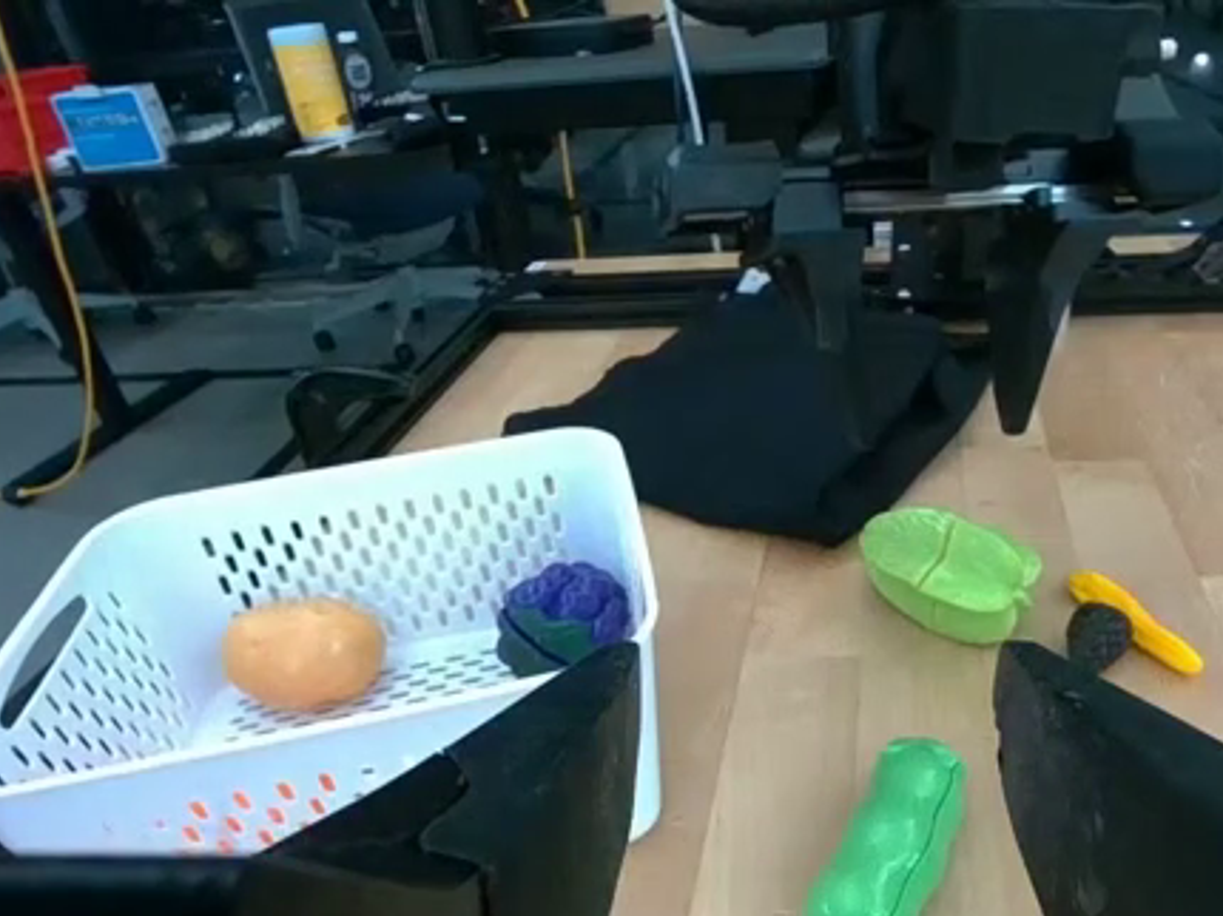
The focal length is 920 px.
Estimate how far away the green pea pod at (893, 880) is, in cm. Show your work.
Actual size ~ 2.7 cm
Edge pixels: (838, 854), (927, 897)
Apparent size = sqrt((927 - 838)**2 + (897 - 854)**2) = 99 px
Distance from the camera = focal length * actual size / apparent size = 920 * 2.7 / 99 = 25.1 cm
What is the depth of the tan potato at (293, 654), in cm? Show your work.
Actual size ~ 5.8 cm
Edge pixels: (223, 654), (382, 654)
Apparent size = 382 - 223 = 159 px
Distance from the camera = focal length * actual size / apparent size = 920 * 5.8 / 159 = 33.6 cm
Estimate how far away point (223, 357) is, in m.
3.093
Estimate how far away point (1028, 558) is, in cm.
35.7
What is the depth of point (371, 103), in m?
2.015
